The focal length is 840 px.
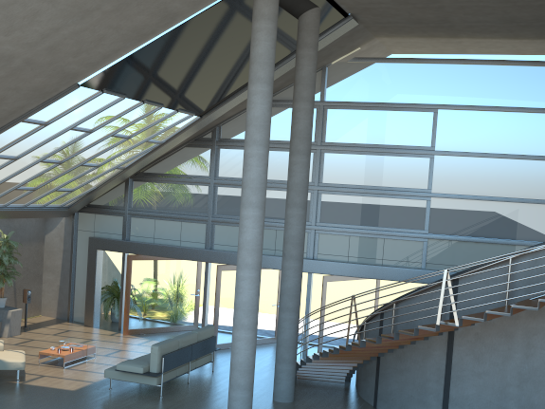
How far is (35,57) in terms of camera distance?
11853 millimetres

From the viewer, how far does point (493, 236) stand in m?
17.9

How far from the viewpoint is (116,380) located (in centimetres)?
1559

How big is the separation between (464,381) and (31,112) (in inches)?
322

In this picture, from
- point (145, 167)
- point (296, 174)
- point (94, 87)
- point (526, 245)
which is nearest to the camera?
point (94, 87)

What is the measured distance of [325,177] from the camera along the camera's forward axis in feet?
61.5

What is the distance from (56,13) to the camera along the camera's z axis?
10.9m

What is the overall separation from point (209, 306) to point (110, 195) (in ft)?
21.5

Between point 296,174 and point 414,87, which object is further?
point 414,87

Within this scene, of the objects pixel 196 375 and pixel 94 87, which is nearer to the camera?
pixel 94 87

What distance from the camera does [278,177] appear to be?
1910 centimetres

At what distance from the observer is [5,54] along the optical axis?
37.2ft

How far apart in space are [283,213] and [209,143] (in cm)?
245

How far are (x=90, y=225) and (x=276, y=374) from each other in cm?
840

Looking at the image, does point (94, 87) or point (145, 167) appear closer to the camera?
point (94, 87)

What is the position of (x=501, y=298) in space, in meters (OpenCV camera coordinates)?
(3.48, 1.43, 12.92)

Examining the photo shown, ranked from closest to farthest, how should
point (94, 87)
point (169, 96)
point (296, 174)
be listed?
point (94, 87) < point (296, 174) < point (169, 96)

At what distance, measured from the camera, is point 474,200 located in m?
18.0

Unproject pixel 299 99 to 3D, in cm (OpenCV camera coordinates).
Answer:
(45, -182, 1476)

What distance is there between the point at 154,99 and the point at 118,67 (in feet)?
7.53

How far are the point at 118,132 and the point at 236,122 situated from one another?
355 centimetres

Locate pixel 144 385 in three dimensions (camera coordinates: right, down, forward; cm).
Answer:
(-236, 335, 1530)

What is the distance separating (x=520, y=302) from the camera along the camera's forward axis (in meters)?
12.0
